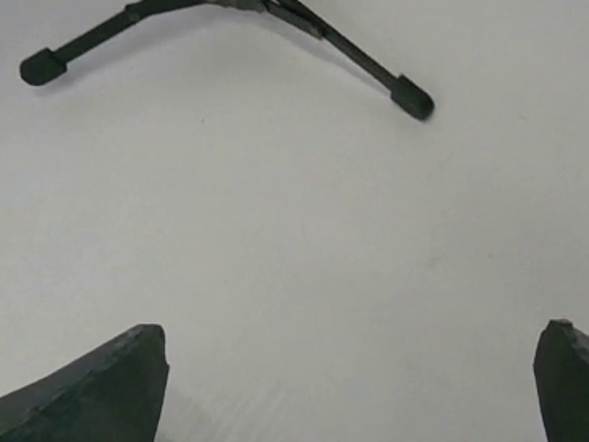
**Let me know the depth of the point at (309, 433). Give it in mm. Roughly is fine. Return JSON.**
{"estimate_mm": 270}

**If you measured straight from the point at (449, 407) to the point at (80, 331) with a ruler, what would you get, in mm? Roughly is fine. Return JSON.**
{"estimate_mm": 166}

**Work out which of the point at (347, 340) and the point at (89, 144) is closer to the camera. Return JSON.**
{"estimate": "point at (347, 340)"}

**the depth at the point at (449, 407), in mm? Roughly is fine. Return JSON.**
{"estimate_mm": 262}

